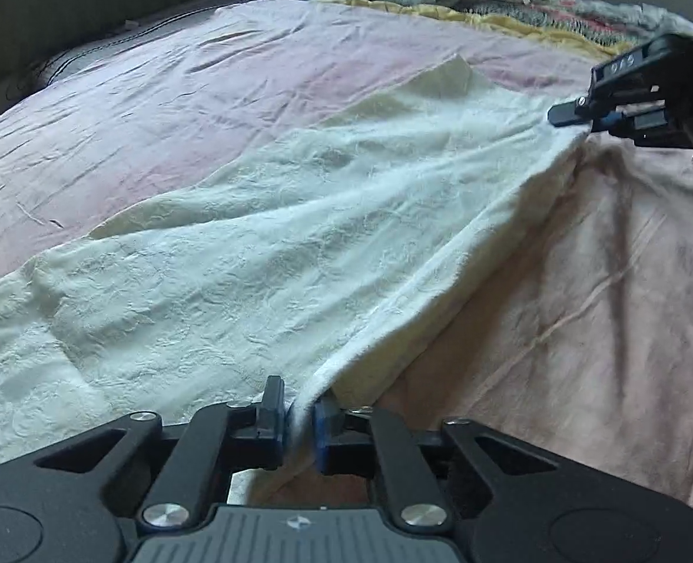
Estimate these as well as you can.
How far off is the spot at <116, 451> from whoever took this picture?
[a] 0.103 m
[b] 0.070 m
b
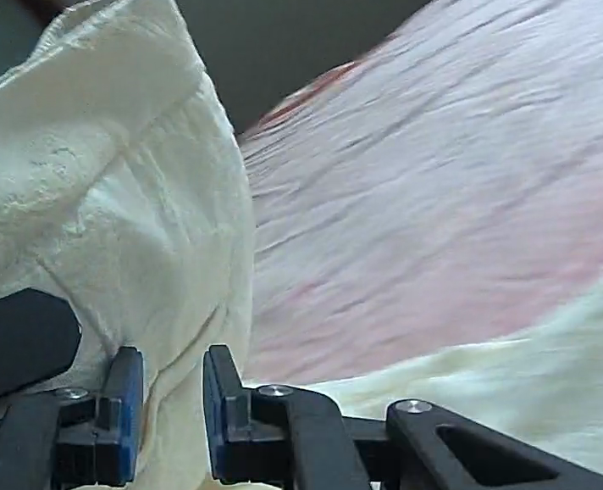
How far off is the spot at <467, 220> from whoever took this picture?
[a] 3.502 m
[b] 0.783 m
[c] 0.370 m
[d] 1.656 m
c
